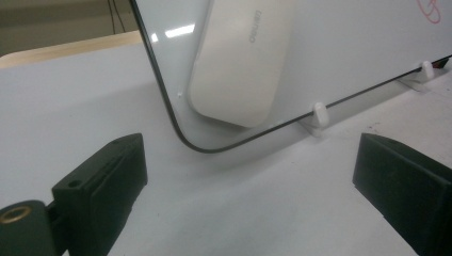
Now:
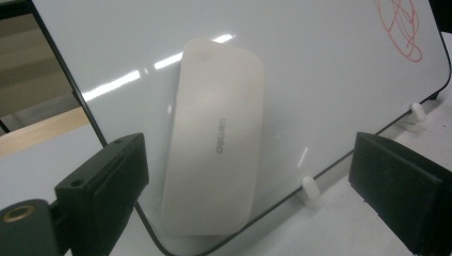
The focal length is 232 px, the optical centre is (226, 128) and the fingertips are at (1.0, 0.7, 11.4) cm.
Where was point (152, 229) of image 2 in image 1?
[175, 116]
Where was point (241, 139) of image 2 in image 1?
[272, 35]
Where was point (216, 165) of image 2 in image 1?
[247, 55]
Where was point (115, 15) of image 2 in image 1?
out of view
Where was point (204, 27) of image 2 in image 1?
out of view
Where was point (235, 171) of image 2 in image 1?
[262, 64]
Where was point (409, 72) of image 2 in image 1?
[426, 31]
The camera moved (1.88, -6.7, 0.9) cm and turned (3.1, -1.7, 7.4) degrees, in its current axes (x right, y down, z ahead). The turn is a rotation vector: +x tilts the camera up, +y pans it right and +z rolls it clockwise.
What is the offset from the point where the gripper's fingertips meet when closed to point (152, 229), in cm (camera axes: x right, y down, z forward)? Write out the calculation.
Match in image 1: (175, 116)
Lens distortion: small
Corrected for the turn = (175, 116) rotated by (-3.1, 1.7, -7.4) degrees = (182, 135)
Shift in y = 135 - 229 = -94 px
Pixels from centre = 135 - 128 = 7 px
Depth = (focal length * move down - pixels from centre * move ahead) / shift = (232 * (-6.7) - 7 * 0.9) / (-94) = (-1554.4 - 6.3) / (-94) = -1560.7 / (-94) = 16.6 cm
Right of the camera = (x - centre x) * depth / focal length = (152 - 226) * 16.6 / 232 = -5.3 cm
Down from the camera = (y - centre y) * depth / focal length = (229 - 128) * 16.6 / 232 = 7.2 cm
Offset = (right, down, depth) - fingertips = (-5.3, 7.2, 16.6) - (1.0, 0.7, 11.4) = (-6.3, 6.5, 5.2) cm
Would the fingertips close on that exact spot? no
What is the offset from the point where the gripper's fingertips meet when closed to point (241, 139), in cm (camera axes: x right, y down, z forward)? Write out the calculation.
Match in image 1: (272, 35)
Lens distortion: small
Corrected for the turn = (272, 35) rotated by (-3.1, 1.7, -7.4) degrees = (267, 43)
Shift in y = 43 - 139 = -96 px
Pixels from centre = 43 - 128 = -85 px
Depth = (focal length * move down - pixels from centre * move ahead) / shift = (232 * (-6.7) - (-85) * 0.9) / (-96) = (-1554.4 - (-76.5)) / (-96) = -1477.9 / (-96) = 15.4 cm
Right of the camera = (x - centre x) * depth / focal length = (241 - 226) * 15.4 / 232 = 1.0 cm
Down from the camera = (y - centre y) * depth / focal length = (139 - 128) * 15.4 / 232 = 0.7 cm
Offset = (right, down, depth) - fingertips = (1.0, 0.7, 15.4) - (1.0, 0.7, 11.4) = (0.0, 0.0, 4.0) cm
Would the fingertips close on that exact spot? no
